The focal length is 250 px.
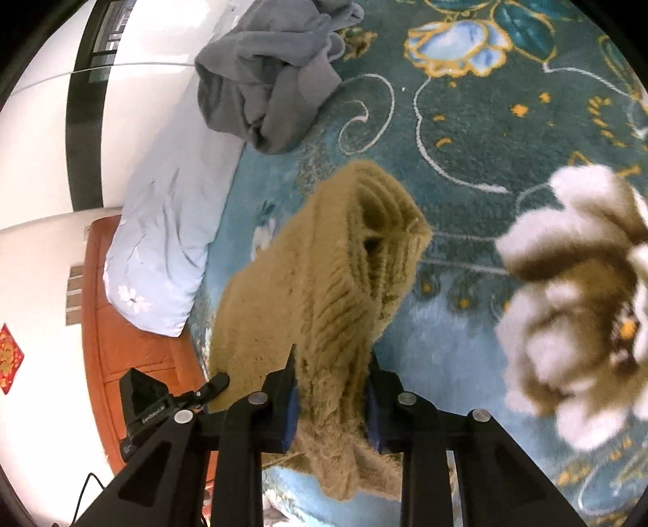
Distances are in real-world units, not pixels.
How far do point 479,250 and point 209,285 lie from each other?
2.018 feet

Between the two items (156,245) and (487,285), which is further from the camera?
(156,245)

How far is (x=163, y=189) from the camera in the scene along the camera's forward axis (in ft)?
1.895

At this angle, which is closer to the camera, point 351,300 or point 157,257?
point 351,300

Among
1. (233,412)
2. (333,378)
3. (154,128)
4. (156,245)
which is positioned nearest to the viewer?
(233,412)

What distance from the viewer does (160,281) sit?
2.200 ft

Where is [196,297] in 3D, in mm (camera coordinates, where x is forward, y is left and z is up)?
(749, 437, -69)

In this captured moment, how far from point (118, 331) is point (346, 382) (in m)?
1.178

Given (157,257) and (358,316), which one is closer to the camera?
(358,316)

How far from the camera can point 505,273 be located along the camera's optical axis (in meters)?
0.118

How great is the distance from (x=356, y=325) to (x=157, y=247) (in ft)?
2.392

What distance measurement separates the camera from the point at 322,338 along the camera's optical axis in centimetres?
9.8

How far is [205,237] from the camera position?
53.5 centimetres

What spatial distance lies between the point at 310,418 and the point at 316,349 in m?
0.032

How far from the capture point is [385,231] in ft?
0.376

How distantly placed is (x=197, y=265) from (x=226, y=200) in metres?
0.245

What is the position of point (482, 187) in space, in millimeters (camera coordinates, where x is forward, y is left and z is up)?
(125, -95, 55)

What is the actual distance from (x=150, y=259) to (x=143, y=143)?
0.948 metres

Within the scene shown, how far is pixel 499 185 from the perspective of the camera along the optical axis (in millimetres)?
116

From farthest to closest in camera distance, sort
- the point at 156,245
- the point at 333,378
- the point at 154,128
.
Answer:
the point at 154,128 > the point at 156,245 > the point at 333,378

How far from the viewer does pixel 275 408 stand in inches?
3.05

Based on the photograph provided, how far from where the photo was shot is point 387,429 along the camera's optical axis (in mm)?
67

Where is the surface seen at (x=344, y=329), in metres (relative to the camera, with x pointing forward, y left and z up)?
(0.099, -0.007, -0.021)
